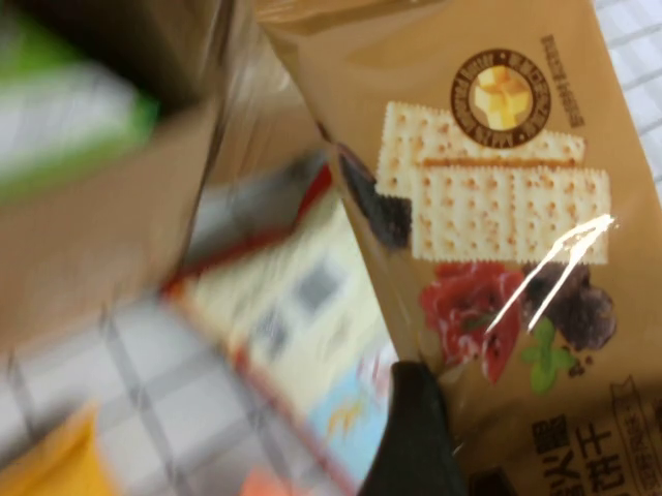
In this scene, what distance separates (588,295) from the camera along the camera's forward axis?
0.369 ft

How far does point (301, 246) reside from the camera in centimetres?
32.9

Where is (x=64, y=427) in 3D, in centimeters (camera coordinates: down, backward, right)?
(8.5, -31.3, -13.0)

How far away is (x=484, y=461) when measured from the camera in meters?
0.106

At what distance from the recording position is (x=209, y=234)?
37.7cm

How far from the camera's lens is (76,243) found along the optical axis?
0.250m

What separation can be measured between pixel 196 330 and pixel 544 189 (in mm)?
270

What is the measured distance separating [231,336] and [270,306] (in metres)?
0.027

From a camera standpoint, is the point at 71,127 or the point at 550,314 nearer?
the point at 550,314

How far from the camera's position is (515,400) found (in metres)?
0.108

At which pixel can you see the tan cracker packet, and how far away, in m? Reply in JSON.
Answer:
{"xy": [487, 207], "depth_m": 0.112}

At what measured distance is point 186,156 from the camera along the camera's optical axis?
0.241 m

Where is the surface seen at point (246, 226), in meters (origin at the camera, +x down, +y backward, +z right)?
(-0.019, -0.385, -0.050)

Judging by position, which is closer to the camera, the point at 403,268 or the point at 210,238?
the point at 403,268

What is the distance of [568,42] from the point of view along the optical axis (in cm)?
11.7

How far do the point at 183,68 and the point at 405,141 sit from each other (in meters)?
0.147

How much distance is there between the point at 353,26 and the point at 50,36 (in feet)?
0.525

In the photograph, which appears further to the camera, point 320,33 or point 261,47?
point 261,47
